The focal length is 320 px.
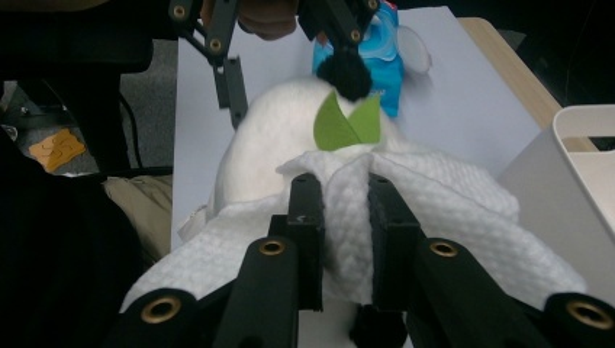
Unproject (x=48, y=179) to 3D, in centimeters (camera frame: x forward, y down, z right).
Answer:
(38.7, 0.7, -32.0)

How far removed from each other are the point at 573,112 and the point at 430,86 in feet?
0.804

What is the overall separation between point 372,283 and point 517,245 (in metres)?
0.038

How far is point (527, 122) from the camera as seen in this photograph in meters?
0.458

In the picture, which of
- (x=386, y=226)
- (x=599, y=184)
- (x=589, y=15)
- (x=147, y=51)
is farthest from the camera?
(x=589, y=15)

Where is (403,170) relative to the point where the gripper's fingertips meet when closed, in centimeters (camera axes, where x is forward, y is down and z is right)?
(-1.5, -0.8, 2.1)

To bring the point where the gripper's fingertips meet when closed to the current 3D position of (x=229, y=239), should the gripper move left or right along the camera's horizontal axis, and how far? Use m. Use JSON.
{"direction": "left", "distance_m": 0.032}

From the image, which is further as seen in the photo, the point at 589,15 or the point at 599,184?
the point at 589,15

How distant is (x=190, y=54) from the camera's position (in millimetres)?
484

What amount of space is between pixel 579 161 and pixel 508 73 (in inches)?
11.13

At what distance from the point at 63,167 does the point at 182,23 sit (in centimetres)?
126.4

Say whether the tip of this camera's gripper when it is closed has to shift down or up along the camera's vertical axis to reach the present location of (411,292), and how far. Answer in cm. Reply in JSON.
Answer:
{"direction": "down", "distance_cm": 2.1}

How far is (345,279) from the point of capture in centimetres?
8.6

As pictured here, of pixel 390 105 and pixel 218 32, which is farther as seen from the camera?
pixel 390 105

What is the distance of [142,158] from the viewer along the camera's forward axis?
46.61 inches

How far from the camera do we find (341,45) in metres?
0.176

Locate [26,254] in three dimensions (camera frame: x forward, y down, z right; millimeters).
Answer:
(300, 78, -269)

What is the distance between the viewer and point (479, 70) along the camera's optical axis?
0.518 metres

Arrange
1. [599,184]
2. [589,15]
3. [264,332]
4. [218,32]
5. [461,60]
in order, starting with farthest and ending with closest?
[589,15] → [461,60] → [599,184] → [218,32] → [264,332]

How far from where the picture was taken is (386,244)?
0.237 ft

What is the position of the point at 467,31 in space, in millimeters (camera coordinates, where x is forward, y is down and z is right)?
(607, -277, 311)

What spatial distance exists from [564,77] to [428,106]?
141.5 centimetres

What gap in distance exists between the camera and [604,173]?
33.3 cm

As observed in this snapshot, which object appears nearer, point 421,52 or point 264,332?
point 264,332

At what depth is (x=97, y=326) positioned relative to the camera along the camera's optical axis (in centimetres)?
32.8

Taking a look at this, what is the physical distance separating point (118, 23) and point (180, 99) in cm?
14.8

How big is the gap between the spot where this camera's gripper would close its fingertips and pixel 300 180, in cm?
2.0
